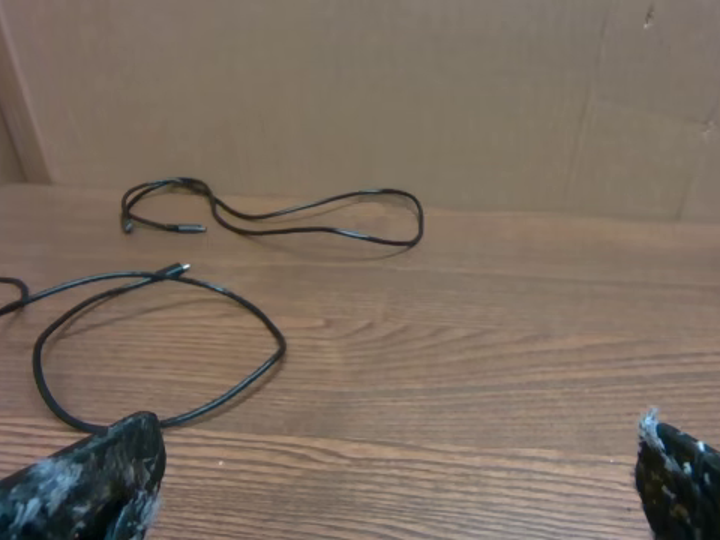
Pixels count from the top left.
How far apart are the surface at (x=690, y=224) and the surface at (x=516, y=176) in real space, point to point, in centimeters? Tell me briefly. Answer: I get 22.3 cm.
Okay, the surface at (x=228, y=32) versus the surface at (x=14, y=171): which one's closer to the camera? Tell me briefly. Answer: The surface at (x=228, y=32) is closest.
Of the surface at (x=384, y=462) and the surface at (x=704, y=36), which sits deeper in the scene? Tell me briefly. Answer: The surface at (x=704, y=36), it's more distant.
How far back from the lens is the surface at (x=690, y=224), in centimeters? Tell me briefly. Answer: 55.9 cm.
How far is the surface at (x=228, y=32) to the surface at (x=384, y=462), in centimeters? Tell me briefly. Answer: About 48.6 cm.
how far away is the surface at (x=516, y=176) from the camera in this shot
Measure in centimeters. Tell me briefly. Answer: Around 58.0 cm.
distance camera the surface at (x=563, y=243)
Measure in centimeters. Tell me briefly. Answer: Close to 51.7 cm.
